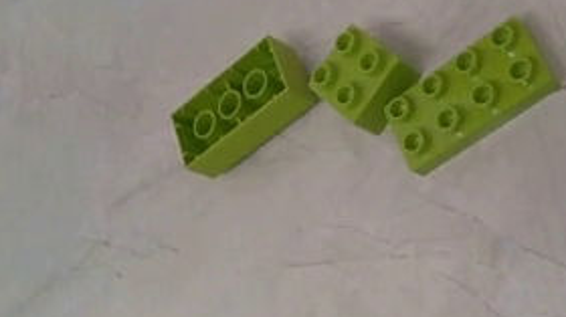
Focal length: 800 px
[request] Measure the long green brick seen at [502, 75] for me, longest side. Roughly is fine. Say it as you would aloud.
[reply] Six centimetres.
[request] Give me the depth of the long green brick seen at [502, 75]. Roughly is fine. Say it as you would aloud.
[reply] Twenty-nine centimetres.
